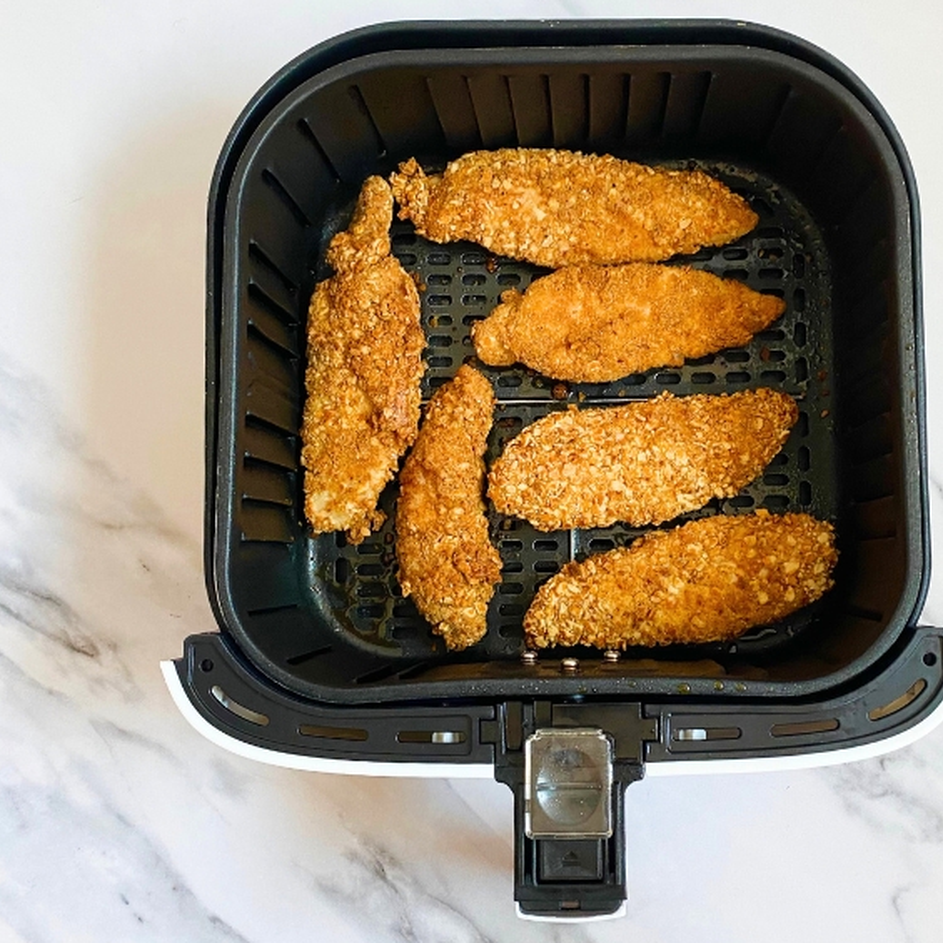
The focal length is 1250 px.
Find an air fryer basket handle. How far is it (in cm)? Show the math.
Pixel: (600, 821)
Endpoints: (566, 918), (574, 705)
Apparent size = sqrt((574 - 566)^2 + (918 - 705)^2) = 213 px
Real size: about 6.9 cm
Depth = focal length * real size / apparent size = 1250 * 6.9 / 213 = 40.5 cm
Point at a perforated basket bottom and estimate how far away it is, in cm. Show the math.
Pixel: (529, 398)
Endpoints: (319, 603), (830, 282)
Apparent size = sqrt((830 - 319)^2 + (603 - 282)^2) = 603 px
Real size: about 24.4 cm
Depth = focal length * real size / apparent size = 1250 * 24.4 / 603 = 50.6 cm
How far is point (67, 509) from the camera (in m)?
0.512
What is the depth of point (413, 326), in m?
0.492
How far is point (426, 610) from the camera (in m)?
0.481
